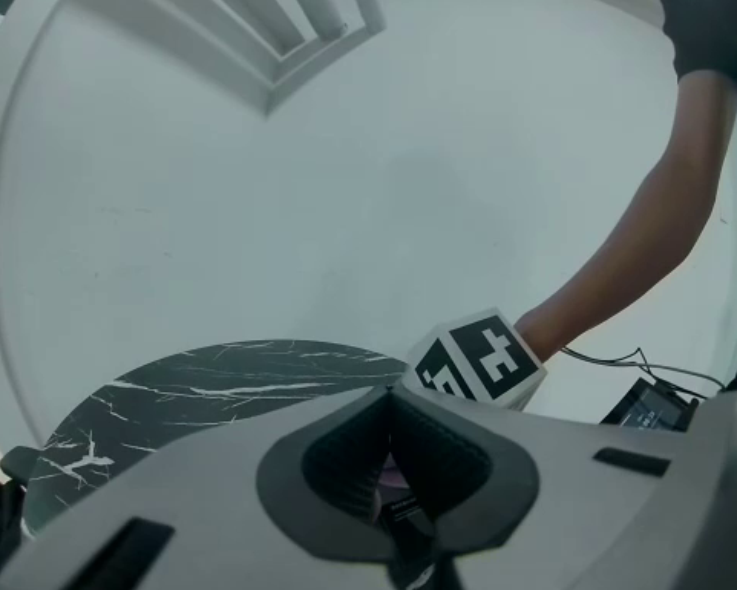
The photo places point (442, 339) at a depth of 5.9 inches.
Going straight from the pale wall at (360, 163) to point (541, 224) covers 25.7 inches.
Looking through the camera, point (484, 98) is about 22.6 inches away.
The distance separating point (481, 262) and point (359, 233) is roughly 16.9 inches.
